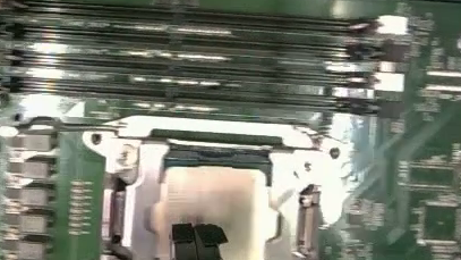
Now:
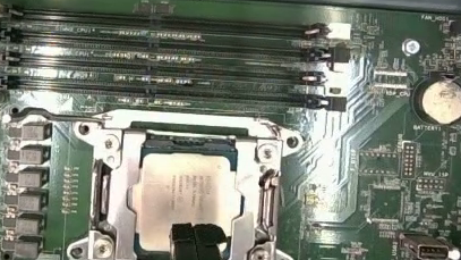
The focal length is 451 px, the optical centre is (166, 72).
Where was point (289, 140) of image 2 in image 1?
[332, 150]
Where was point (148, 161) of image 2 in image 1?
[171, 175]
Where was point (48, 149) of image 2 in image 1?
[55, 161]
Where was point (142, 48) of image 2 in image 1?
[163, 45]
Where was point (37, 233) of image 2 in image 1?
[43, 257]
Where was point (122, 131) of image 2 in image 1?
[140, 140]
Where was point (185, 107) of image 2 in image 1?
[212, 112]
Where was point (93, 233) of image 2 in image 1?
[106, 257]
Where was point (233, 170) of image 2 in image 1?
[268, 186]
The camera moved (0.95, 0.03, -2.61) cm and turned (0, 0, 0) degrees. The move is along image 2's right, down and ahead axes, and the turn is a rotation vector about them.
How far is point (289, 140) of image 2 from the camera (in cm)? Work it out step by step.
Same point in image 1: (332, 150)
Lens distortion: small
Without the rotation = (332, 150) rotated by (0, 0, 0) degrees = (332, 150)
Disparity in x = 332 - 289 = 43 px
Pixels from centre = 332 - 166 = 166 px
Depth = (focal length × move right - pixels from centre × move ahead) / disparity = (451 × 0.95 - 166 × (-2.61)) / 43 = (428.45 - (-433.26)) / 43 = 861.71 / 43 = 20.0 cm
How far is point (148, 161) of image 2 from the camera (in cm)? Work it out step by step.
Same point in image 1: (171, 175)
Lens distortion: small
Without the rotation = (171, 175) rotated by (0, 0, 0) degrees = (171, 175)
Disparity in x = 171 - 148 = 23 px
Pixels from centre = 171 - 166 = 5 px
Depth = (focal length × move right - pixels from centre × move ahead) / disparity = (451 × 0.95 - 5 × (-2.61)) / 23 = (428.45 - (-13.05)) / 23 = 441.5 / 23 = 19.2 cm
